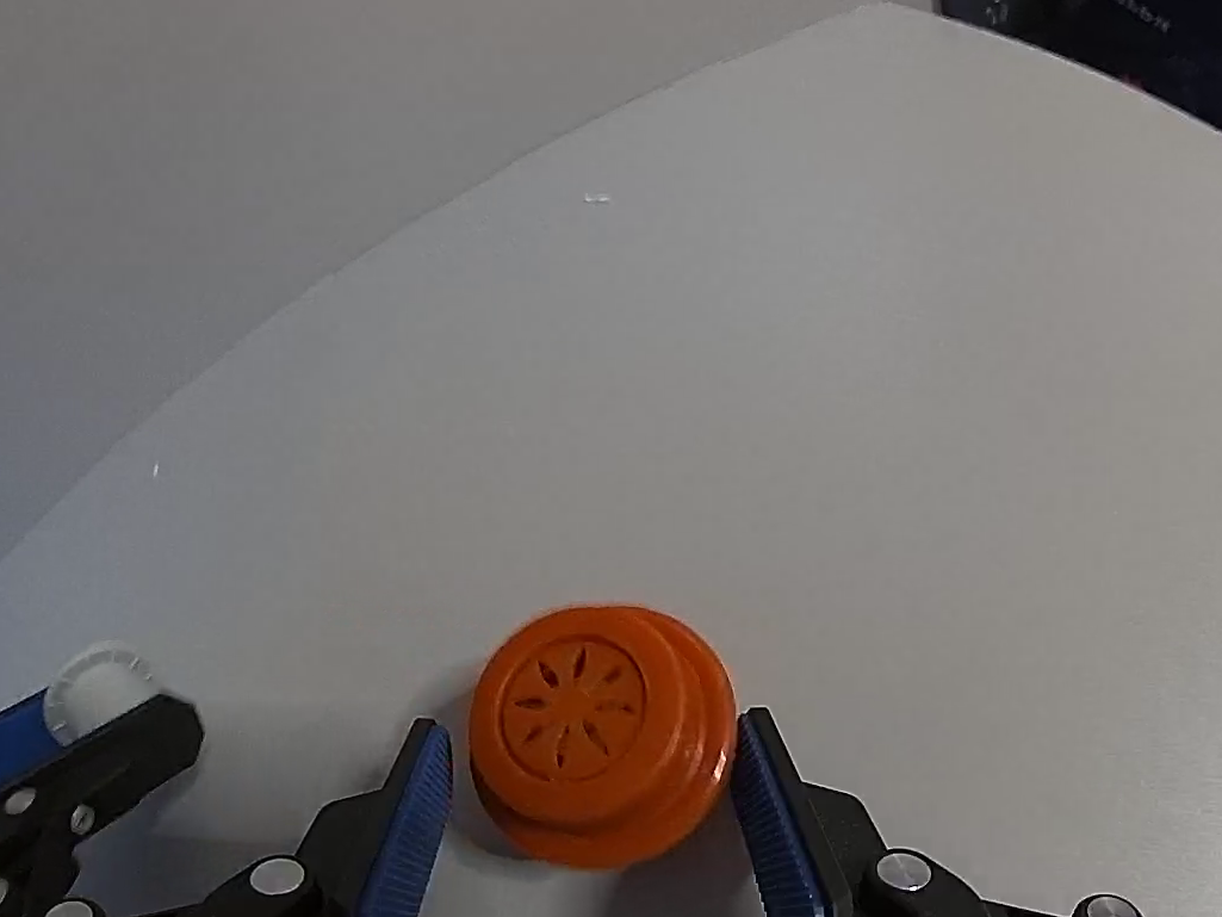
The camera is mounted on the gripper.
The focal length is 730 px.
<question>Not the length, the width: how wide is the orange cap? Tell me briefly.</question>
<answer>The orange cap is roughly 0.040 m across.</answer>
